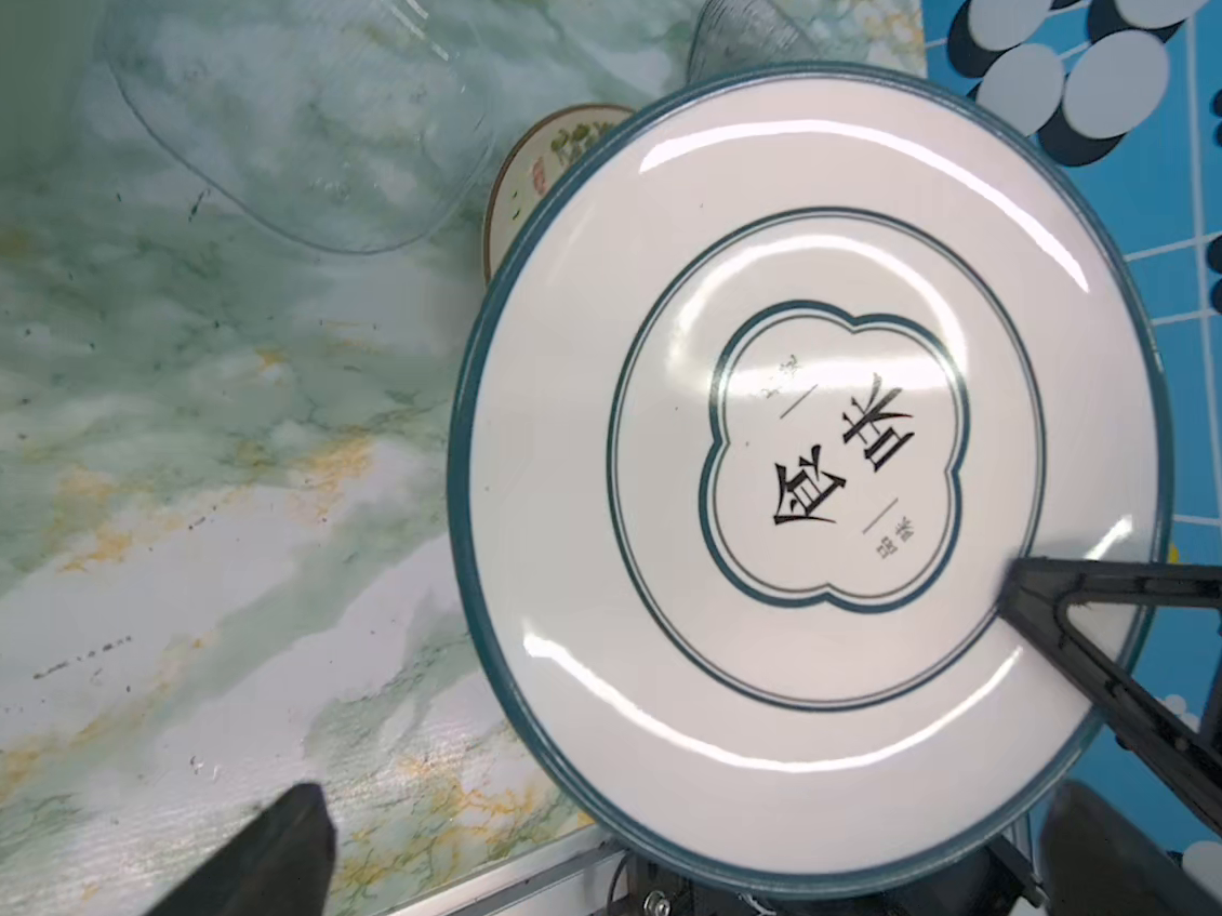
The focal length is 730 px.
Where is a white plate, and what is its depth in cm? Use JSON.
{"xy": [814, 384], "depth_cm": 18.3}
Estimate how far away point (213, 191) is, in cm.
30.1
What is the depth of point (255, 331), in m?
0.31
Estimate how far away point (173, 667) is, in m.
0.28
